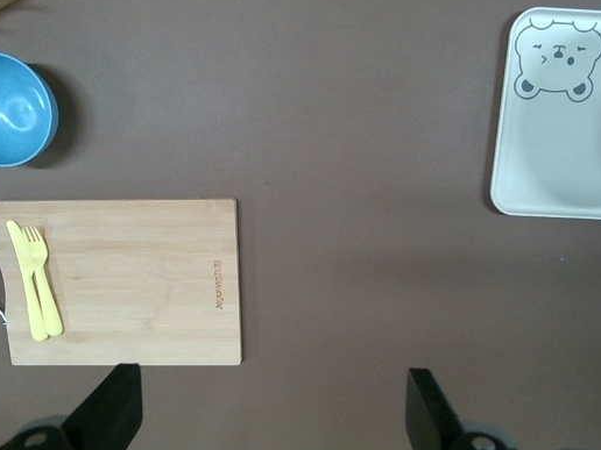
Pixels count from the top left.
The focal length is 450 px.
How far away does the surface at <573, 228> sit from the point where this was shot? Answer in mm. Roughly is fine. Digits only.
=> 621
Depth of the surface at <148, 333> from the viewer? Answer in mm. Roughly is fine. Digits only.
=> 635
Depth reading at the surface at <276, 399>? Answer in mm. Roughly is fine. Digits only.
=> 668
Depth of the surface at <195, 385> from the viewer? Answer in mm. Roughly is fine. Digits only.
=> 662
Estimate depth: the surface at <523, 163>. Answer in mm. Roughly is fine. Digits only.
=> 602
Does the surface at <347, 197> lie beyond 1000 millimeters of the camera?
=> Nope
